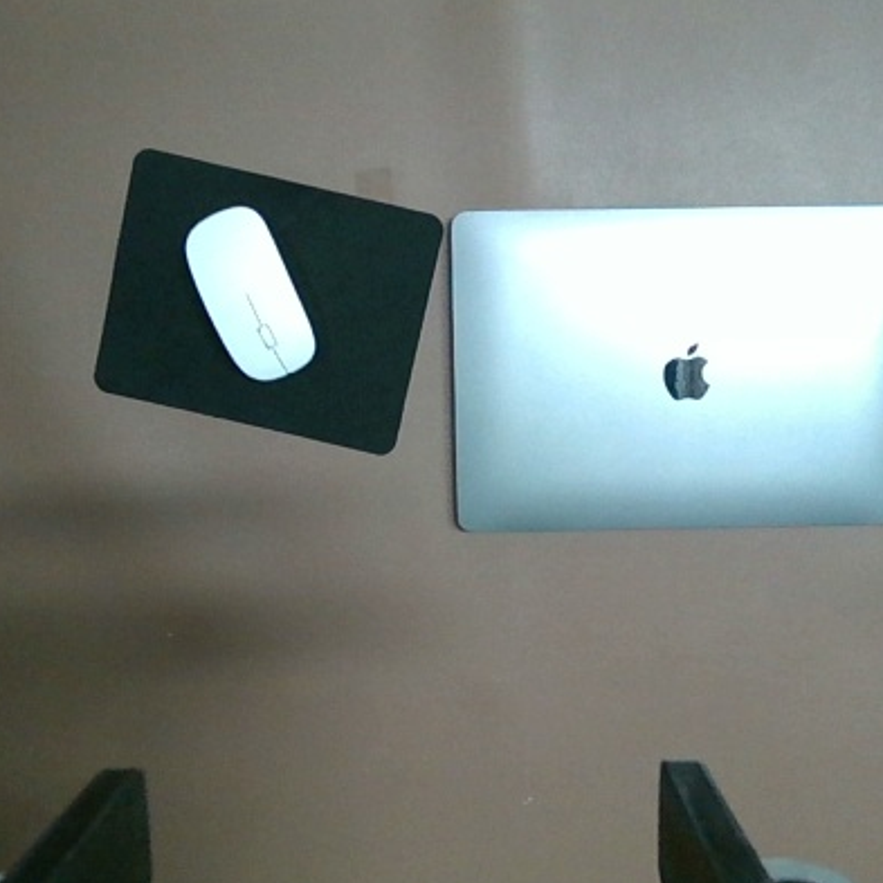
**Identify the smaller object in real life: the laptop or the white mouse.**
the white mouse

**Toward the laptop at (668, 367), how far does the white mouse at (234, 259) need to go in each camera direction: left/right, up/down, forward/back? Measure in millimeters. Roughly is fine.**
282 millimeters to the right, then 67 millimeters down, then 18 millimeters forward

